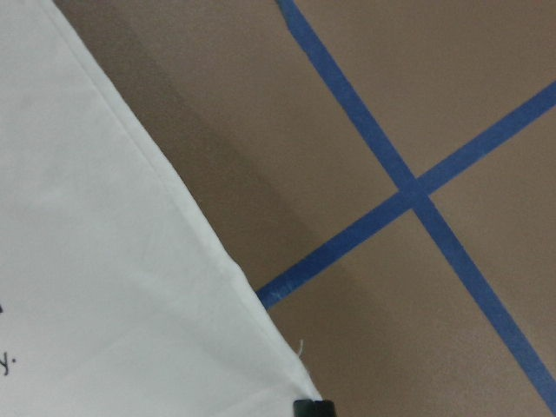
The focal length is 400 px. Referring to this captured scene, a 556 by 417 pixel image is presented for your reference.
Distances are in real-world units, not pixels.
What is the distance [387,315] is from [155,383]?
0.365 ft

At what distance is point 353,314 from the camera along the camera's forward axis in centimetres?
19.1

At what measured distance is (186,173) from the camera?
192mm

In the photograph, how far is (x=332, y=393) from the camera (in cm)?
18.9

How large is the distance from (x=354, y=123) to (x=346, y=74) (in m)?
0.03

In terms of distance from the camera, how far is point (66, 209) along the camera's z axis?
0.604 feet

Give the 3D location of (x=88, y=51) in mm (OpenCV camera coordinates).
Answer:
(-90, -74, 190)

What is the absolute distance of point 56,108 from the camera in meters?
0.19

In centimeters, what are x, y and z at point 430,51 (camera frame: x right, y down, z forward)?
(7.4, -7.6, 19.7)

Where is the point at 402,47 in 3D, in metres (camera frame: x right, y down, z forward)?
(0.061, -0.078, 0.197)

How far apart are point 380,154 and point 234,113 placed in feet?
0.24

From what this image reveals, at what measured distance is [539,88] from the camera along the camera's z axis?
0.20 meters

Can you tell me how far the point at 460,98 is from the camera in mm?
196

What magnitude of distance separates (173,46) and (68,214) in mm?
94

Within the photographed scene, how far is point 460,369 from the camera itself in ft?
0.63

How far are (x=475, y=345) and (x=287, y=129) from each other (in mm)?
138

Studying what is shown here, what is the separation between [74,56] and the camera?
0.19 m
